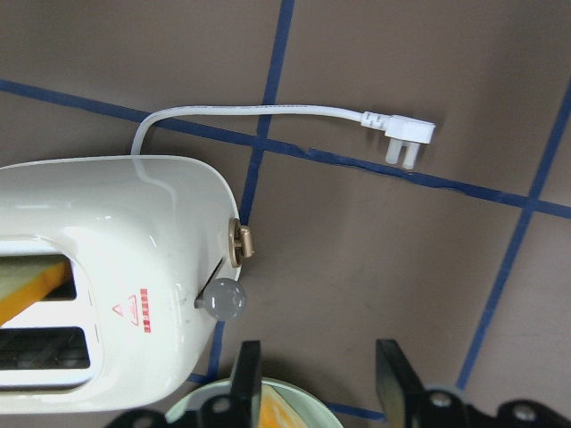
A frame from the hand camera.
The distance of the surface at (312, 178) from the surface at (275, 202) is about 3.9 centimetres.
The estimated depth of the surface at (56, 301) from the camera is 22.0 centimetres.
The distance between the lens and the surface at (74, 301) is 21.9 centimetres.
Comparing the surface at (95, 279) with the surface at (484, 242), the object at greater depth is the surface at (484, 242).
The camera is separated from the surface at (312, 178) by 35.6 centimetres.
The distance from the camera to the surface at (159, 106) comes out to 34.6 centimetres.
